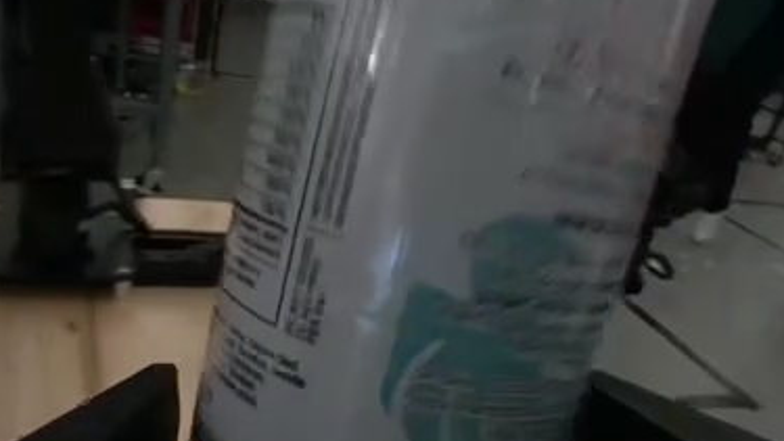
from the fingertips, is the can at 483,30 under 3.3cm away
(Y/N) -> N
